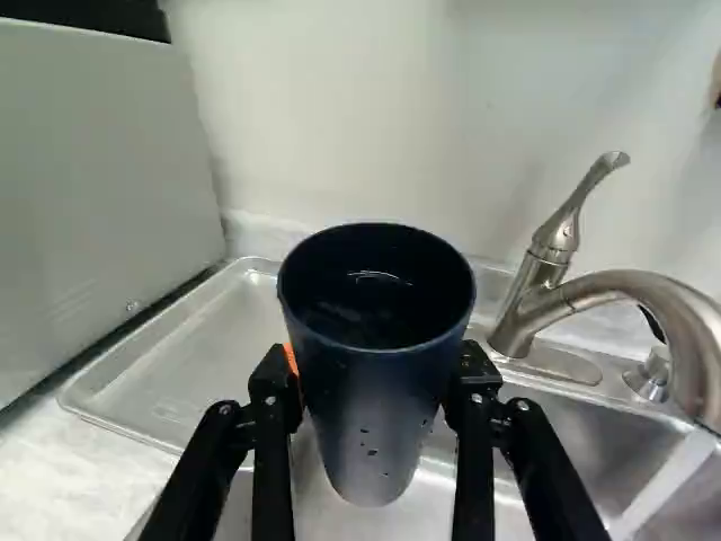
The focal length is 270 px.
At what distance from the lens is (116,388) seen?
289 millimetres

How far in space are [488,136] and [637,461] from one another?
1.581ft

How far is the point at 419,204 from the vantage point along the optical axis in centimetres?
42.4

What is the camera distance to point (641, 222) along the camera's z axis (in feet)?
1.20

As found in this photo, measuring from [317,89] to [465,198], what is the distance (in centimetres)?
26.4

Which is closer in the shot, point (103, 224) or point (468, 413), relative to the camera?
point (468, 413)

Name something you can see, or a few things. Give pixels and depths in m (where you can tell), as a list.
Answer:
- tray [190, 355]: 0.340 m
- faucet [665, 303]: 0.186 m
- cup [376, 424]

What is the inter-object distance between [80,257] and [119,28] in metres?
0.23

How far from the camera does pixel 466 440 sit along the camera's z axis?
0.10 m

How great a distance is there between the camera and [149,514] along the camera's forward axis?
20.3 centimetres

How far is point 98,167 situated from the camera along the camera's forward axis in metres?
0.27

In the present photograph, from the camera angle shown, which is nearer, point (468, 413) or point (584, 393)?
point (468, 413)

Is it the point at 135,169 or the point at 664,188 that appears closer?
the point at 135,169

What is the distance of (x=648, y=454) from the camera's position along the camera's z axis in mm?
342

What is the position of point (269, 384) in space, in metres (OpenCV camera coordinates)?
(-0.045, 0.046, 0.119)

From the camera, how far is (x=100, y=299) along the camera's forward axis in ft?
0.98

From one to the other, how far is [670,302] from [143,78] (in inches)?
20.64

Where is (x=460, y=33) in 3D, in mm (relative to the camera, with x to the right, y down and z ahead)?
(106, -292, 313)
